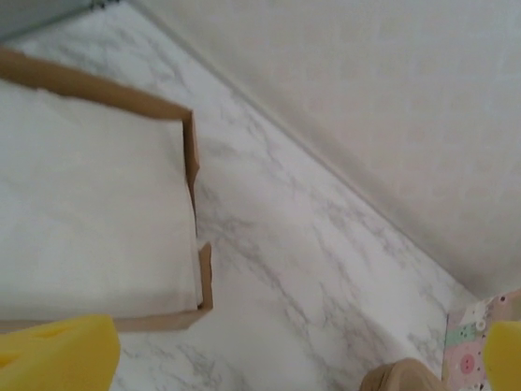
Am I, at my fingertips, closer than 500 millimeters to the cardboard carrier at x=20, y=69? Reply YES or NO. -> YES
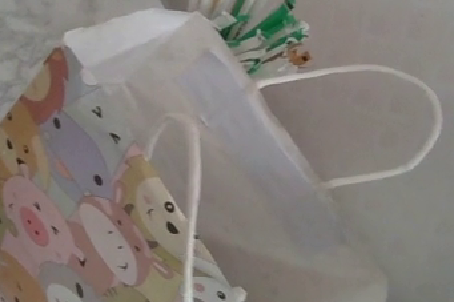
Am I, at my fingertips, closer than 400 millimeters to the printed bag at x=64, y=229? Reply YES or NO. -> YES
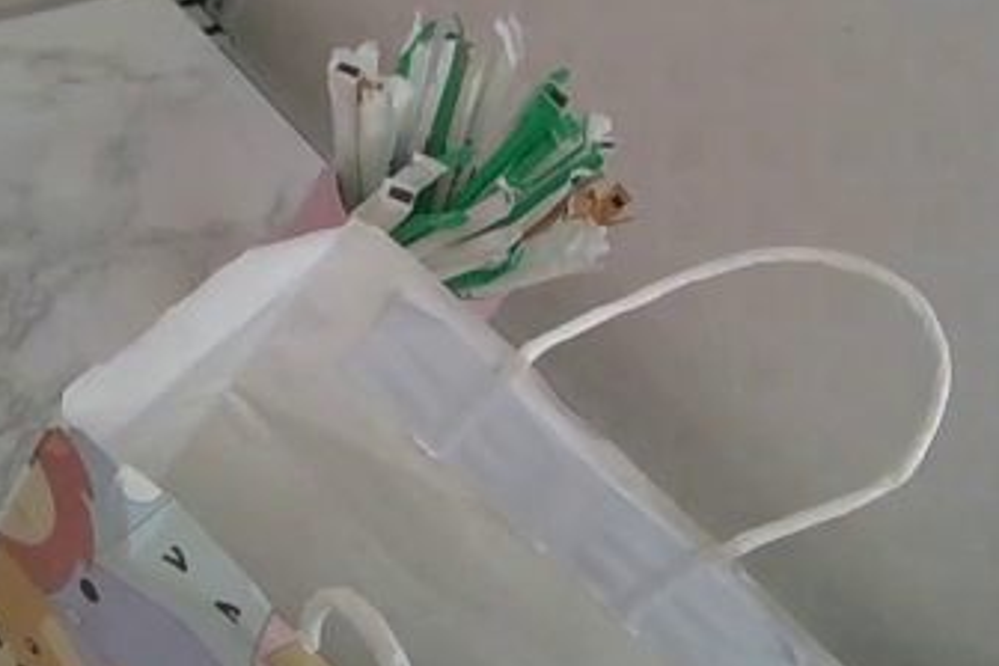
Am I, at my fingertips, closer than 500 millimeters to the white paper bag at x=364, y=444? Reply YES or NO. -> YES
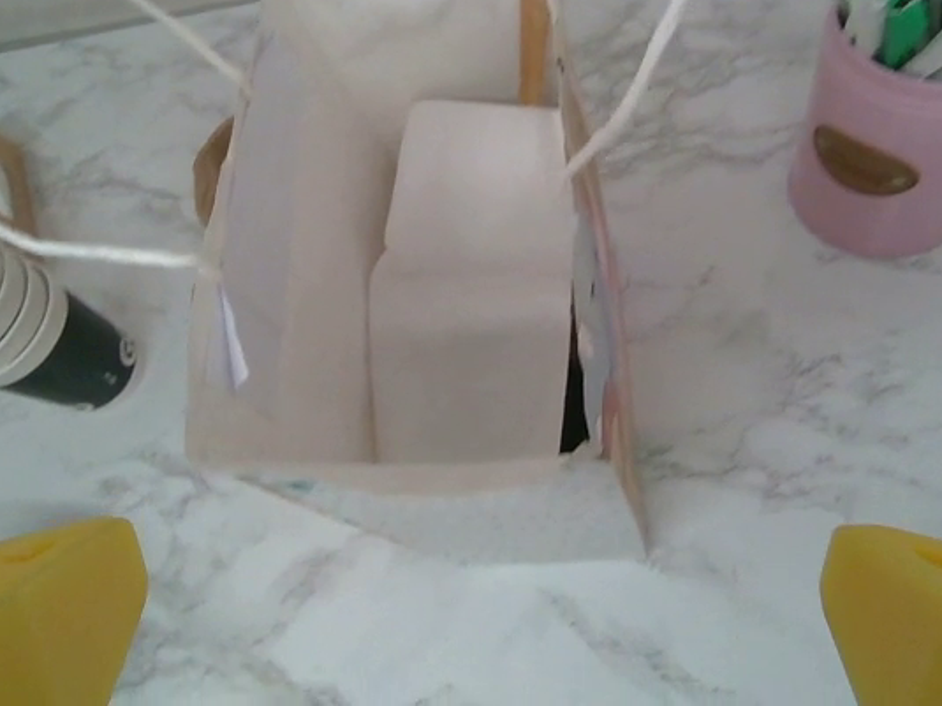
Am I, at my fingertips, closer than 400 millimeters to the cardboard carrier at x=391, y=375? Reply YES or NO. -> YES
